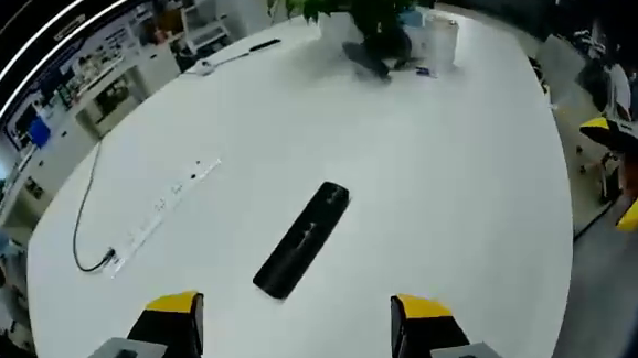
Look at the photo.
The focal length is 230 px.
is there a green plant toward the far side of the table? Yes, at the top
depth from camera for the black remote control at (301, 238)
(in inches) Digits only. 9.9
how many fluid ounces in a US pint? 16 fl oz
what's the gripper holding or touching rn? Nothing
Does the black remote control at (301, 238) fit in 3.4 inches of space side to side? Yes
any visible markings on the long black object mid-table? It has a few pale, shiny streaks or reflections on its dark surface.
